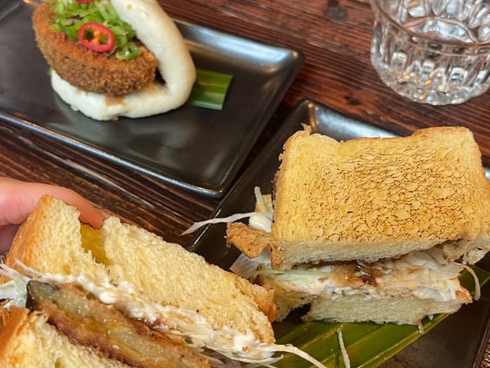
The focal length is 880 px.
Operator: Work out how far the fried katsu patty is from the camera's viewpoint. No need to be exact. Spell it out.
Robot: Fifty-two centimetres.
